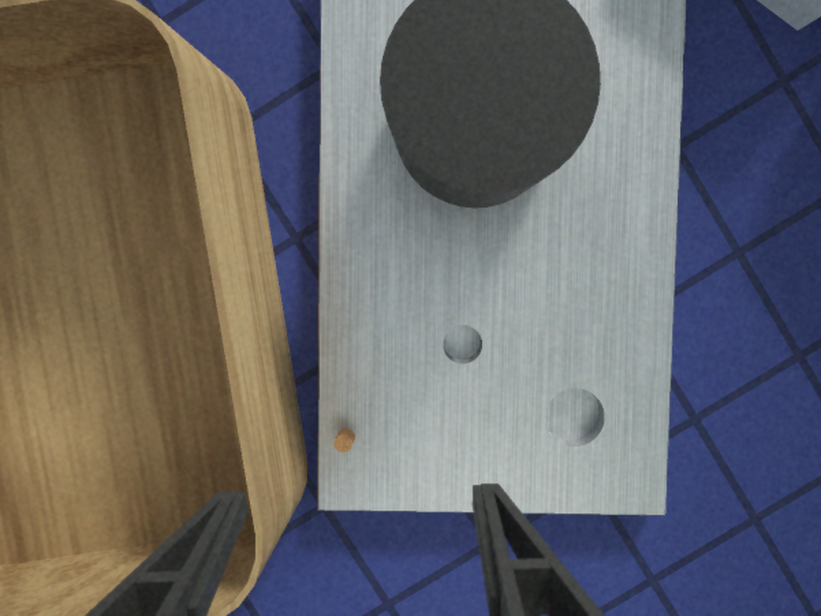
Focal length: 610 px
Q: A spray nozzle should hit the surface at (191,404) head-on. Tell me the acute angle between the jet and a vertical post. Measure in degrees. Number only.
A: 0
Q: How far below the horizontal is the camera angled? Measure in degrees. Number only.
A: 84
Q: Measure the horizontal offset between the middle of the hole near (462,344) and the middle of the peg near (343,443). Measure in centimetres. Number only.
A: 5
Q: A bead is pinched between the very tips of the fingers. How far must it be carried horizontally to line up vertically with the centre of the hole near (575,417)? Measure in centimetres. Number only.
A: 6
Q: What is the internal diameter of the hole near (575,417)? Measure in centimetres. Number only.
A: 2
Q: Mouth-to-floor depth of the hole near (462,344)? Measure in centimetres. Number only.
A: 1
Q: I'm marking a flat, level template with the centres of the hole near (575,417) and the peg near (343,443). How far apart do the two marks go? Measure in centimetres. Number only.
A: 8
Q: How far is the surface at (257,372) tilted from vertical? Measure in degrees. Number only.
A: 0
